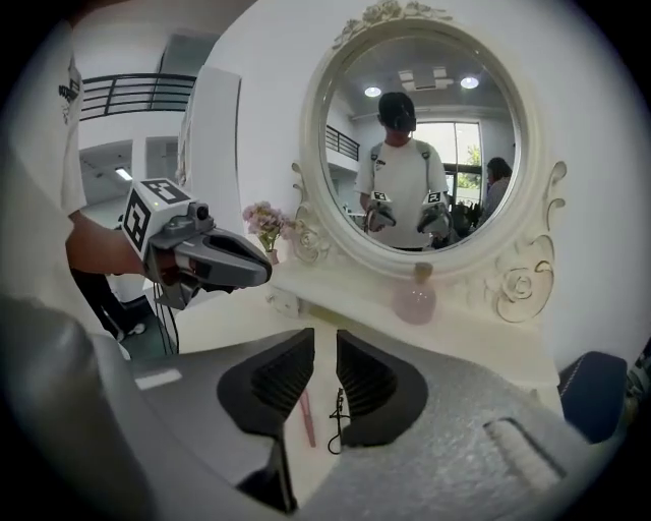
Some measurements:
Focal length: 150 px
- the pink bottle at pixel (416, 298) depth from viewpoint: 23.4 centimetres.
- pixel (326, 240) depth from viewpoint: 40.2 centimetres.
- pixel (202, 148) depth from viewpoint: 53.5 centimetres.
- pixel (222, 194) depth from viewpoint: 69.0 centimetres.
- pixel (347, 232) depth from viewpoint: 34.8 centimetres.
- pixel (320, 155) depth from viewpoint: 37.5 centimetres.
